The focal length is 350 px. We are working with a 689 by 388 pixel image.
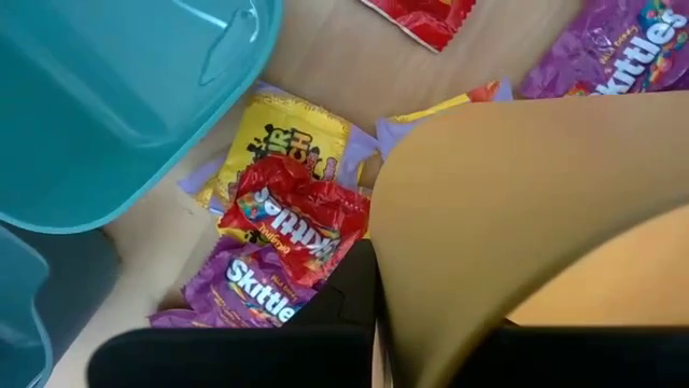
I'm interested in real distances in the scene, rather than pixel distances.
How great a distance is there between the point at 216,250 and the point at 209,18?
127 millimetres

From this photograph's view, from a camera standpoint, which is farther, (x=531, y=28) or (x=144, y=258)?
(x=144, y=258)

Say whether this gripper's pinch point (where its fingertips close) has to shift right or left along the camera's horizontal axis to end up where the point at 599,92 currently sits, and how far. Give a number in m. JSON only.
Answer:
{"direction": "right", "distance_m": 0.121}

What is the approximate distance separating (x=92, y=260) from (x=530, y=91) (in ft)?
0.86

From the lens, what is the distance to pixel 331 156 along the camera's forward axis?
0.626ft

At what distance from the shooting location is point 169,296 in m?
0.24

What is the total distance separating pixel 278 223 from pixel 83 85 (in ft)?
0.43

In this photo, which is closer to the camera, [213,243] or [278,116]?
[278,116]

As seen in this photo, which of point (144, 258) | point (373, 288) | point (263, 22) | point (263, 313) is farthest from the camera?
point (144, 258)

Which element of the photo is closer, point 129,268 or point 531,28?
point 531,28

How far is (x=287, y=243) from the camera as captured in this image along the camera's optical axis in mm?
172

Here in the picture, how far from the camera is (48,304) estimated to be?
164mm

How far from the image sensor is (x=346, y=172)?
0.634ft

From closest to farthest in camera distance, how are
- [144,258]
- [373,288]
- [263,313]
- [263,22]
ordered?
[373,288], [263,22], [263,313], [144,258]

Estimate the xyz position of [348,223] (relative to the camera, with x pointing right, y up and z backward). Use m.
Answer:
(0.000, -0.014, -0.187)

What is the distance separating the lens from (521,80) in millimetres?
192

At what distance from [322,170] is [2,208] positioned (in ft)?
0.43

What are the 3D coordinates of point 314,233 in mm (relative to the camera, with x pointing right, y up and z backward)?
(-17, -18, -177)

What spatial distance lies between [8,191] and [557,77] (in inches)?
10.00

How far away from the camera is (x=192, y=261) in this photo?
23.0 cm

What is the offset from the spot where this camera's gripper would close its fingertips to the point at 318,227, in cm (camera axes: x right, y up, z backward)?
(-2.5, 0.3, -7.2)

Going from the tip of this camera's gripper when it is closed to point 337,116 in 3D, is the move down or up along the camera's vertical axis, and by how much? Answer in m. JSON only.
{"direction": "up", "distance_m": 0.063}

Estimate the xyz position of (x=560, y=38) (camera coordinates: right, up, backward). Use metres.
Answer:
(0.112, 0.084, -0.181)

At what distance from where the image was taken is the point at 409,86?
194mm

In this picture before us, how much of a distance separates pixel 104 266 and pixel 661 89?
32.2 cm

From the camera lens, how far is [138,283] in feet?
0.78

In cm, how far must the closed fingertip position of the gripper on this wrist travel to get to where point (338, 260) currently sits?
8.7
